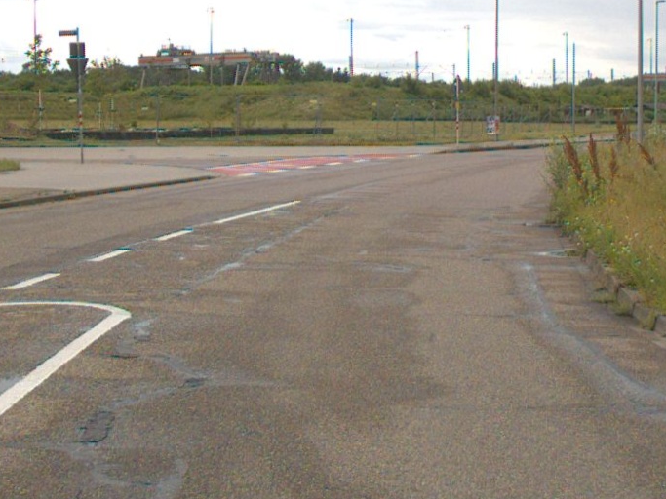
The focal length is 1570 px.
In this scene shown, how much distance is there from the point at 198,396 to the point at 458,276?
6837mm

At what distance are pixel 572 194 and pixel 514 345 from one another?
13.9 m

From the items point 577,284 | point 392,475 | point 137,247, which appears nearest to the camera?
point 392,475

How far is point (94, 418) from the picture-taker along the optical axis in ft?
25.0

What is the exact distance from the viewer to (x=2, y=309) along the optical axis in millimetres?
11567

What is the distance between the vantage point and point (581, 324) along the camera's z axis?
37.7ft

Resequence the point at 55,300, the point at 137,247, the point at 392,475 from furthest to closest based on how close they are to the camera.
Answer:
the point at 137,247 → the point at 55,300 → the point at 392,475

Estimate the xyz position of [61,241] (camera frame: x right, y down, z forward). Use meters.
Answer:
(-3.02, -0.09, 17.58)

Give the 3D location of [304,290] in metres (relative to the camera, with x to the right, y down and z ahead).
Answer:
(-0.24, 0.33, 13.41)

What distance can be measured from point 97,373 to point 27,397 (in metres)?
0.89

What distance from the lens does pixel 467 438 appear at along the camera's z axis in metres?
7.34

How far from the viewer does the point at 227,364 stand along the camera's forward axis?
30.3 feet

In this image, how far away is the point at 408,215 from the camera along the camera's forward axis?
2323 centimetres

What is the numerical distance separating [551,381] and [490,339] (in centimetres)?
176

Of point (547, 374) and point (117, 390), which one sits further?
point (547, 374)

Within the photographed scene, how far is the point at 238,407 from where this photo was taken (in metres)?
7.96

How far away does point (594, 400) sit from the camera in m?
8.43

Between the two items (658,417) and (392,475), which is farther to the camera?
(658,417)

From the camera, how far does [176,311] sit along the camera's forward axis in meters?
11.6

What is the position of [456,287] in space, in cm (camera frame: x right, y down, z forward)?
(109, 32, 1392)

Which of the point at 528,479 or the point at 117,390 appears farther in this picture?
the point at 117,390

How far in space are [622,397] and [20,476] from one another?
3.47m

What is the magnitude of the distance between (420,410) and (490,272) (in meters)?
7.50
